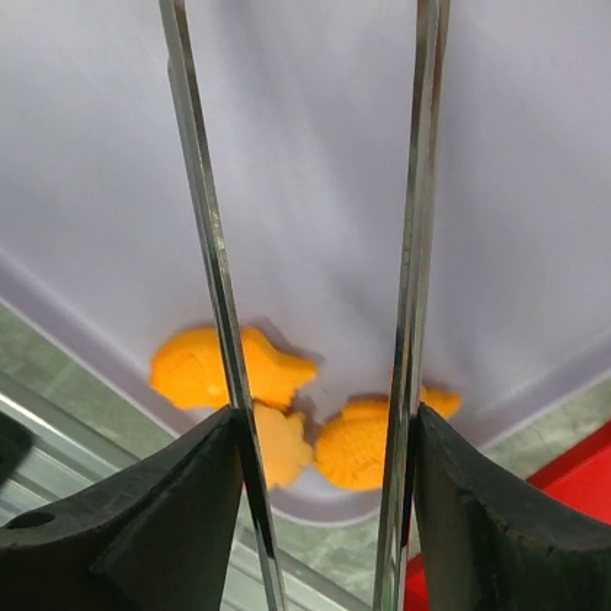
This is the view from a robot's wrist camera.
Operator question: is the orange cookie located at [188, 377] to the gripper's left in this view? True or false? True
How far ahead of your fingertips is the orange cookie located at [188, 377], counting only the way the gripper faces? Around 1.8 inches
